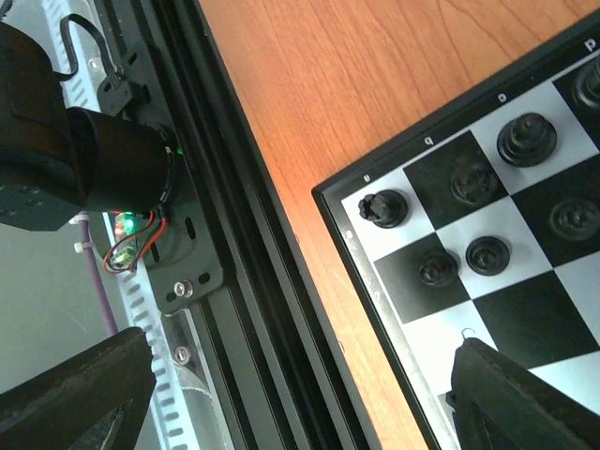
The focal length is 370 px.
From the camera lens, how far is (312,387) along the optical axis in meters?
0.219

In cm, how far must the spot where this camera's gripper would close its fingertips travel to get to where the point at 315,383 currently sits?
13.9

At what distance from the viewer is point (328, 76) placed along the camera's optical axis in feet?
0.660

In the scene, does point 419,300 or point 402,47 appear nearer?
point 419,300

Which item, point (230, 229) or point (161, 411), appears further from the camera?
point (161, 411)

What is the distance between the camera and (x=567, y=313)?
0.134 meters

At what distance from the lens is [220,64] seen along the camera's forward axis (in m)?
0.251

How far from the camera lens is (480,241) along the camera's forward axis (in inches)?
5.73

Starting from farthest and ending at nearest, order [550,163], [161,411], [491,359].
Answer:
1. [161,411]
2. [550,163]
3. [491,359]

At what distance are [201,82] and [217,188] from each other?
8.3cm

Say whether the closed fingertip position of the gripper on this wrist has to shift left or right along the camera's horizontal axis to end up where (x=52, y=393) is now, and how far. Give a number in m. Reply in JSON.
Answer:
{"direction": "left", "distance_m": 0.041}

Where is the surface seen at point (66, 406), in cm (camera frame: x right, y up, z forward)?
(-3.9, -3.0, 6.0)

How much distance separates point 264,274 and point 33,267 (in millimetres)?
273

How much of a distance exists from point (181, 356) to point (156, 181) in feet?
0.400

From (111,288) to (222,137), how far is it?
0.159m

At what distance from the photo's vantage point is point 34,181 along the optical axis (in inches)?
6.30

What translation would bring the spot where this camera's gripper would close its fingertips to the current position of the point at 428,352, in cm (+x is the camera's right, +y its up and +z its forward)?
(5.5, -2.2, 6.3)

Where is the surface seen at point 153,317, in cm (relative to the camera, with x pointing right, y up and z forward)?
(-11.0, -6.9, 27.3)

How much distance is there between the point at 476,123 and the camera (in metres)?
0.149

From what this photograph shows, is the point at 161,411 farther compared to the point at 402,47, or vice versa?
the point at 161,411

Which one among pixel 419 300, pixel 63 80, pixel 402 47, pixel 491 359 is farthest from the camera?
pixel 63 80

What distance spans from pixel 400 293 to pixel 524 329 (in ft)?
0.161

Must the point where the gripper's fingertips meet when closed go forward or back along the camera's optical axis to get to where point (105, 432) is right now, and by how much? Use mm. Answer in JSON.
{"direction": "back", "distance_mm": 17}

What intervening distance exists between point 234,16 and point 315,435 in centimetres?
26.1

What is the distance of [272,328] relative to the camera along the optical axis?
0.733ft

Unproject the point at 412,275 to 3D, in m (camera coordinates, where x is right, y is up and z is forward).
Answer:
(0.049, -0.022, 0.162)

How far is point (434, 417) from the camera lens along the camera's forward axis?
0.157 m
